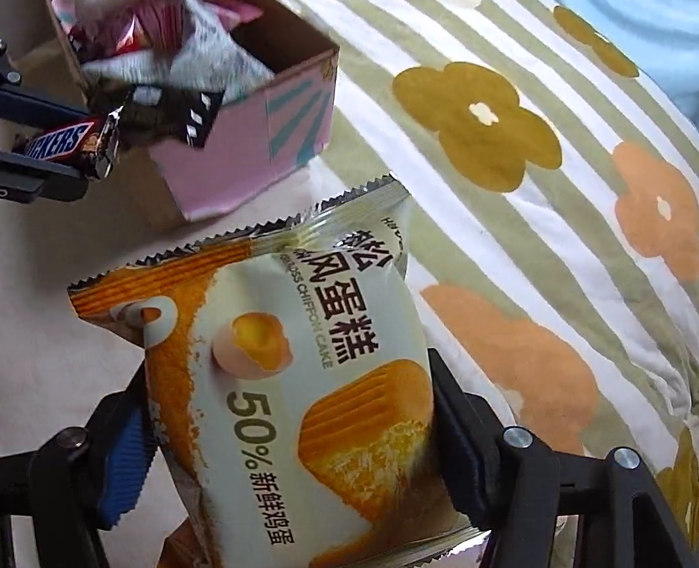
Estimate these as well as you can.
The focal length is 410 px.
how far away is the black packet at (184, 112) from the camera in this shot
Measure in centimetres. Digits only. 21
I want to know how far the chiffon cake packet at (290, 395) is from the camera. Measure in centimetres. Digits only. 8
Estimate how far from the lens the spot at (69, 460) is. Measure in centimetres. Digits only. 6
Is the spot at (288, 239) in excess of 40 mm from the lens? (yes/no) Yes.
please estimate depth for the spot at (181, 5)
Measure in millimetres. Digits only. 234
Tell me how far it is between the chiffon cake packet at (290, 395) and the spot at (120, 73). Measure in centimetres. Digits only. 25
